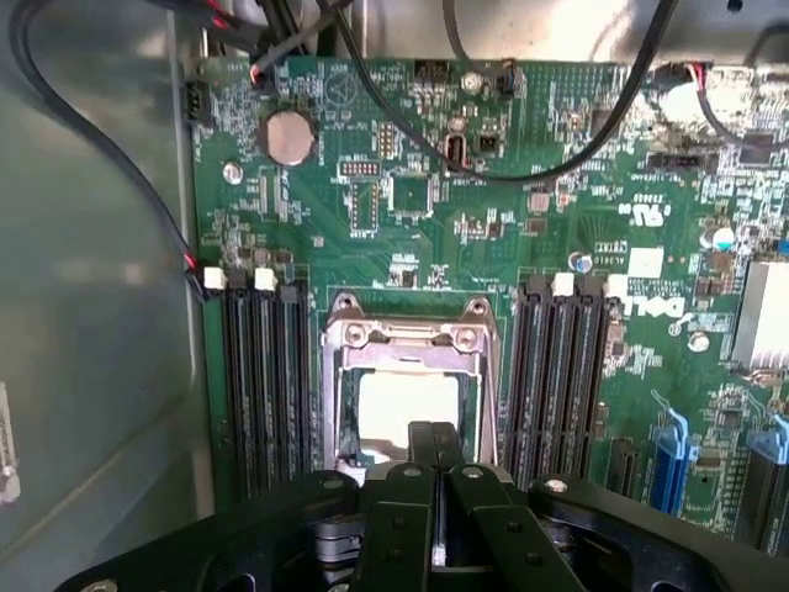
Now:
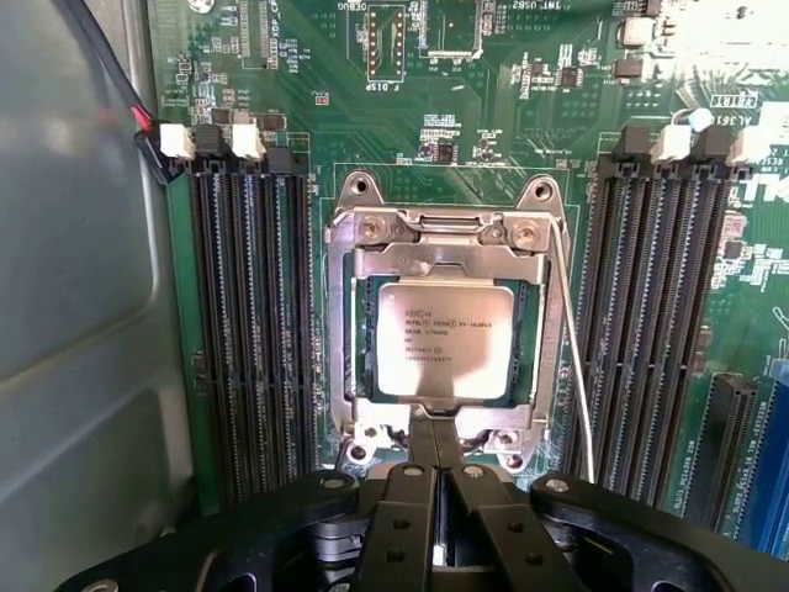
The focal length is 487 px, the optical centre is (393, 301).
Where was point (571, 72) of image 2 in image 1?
[496, 227]
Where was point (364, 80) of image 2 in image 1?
[349, 230]
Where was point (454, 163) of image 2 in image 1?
[414, 287]
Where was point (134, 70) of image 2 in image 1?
[184, 224]
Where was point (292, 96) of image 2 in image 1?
[297, 240]
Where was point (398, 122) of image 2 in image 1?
[374, 259]
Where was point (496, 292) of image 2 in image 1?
[445, 381]
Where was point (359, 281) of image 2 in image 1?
[345, 371]
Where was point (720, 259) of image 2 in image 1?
[610, 356]
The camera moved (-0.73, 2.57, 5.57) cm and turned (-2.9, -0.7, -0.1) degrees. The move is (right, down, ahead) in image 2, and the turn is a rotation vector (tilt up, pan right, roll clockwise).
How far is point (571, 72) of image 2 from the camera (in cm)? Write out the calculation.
In image 1: (496, 227)
Lens distortion: small
Corrected for the turn = (496, 227) rotated by (2.9, 0.7, 0.1) degrees = (503, 202)
Parallax in y = 202 - 72 = 130 px
Pixels from centre = 202 - 301 = -99 px
Depth = (focal length × move down - pixels from centre × move ahead) / parallax = (487 × 2.57 - (-99) × 5.57) / 130 = (1251.59 - (-551.43)) / 130 = 1803.02 / 130 = 13.9 cm
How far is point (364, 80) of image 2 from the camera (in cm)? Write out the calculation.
In image 1: (349, 230)
Lens distortion: small
Corrected for the turn = (349, 230) rotated by (2.9, 0.7, 0.1) degrees = (355, 205)
Parallax in y = 205 - 80 = 125 px
Pixels from centre = 205 - 301 = -96 px
Depth = (focal length × move down - pixels from centre × move ahead) / parallax = (487 × 2.57 - (-96) × 5.57) / 125 = (1251.59 - (-534.72)) / 125 = 1786.31 / 125 = 14.3 cm
